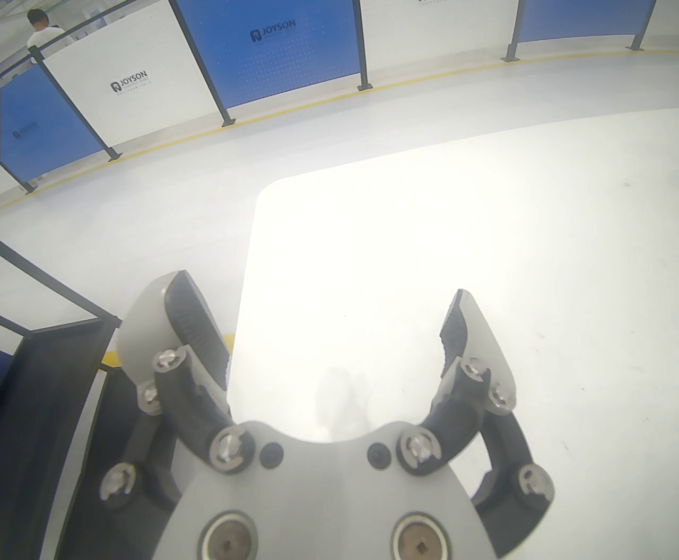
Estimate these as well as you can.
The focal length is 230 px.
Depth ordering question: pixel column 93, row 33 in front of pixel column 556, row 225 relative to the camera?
No
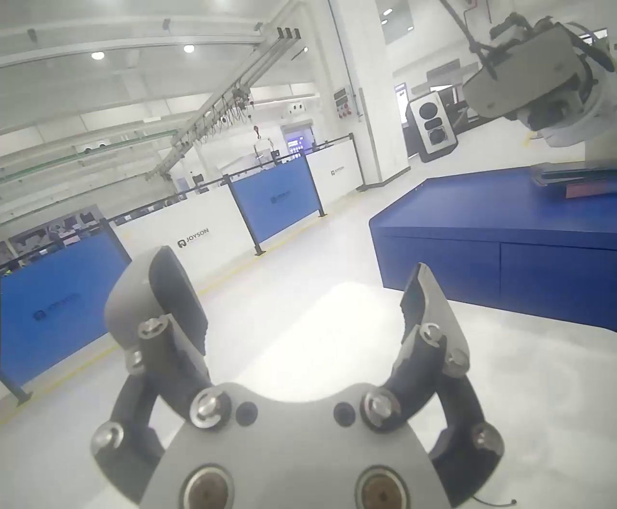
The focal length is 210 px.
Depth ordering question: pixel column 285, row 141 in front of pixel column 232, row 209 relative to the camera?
No
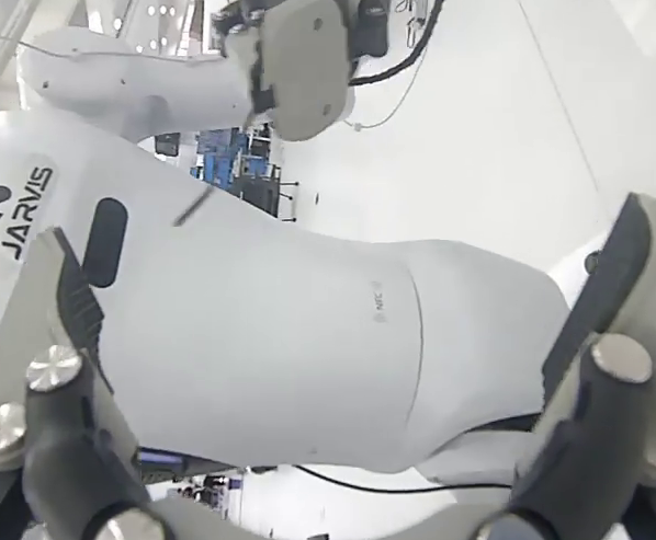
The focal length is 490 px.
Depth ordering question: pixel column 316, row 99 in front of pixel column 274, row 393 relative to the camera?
Yes
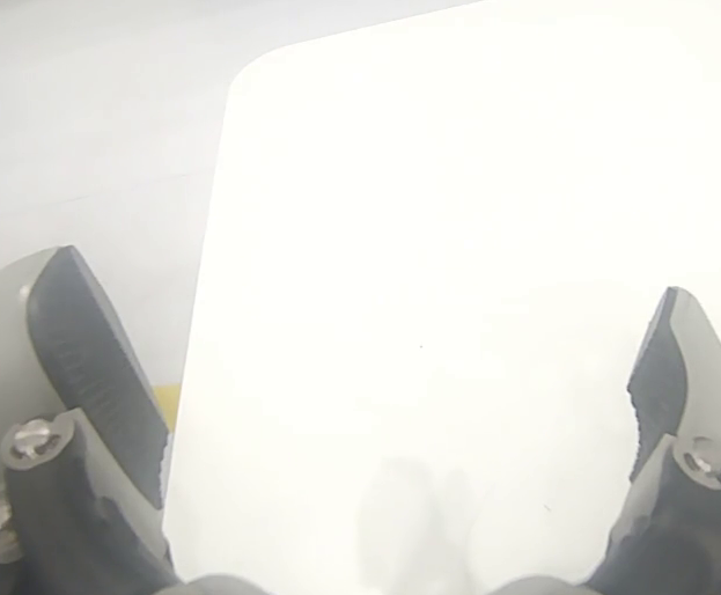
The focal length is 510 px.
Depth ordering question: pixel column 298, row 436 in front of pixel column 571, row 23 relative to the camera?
Yes
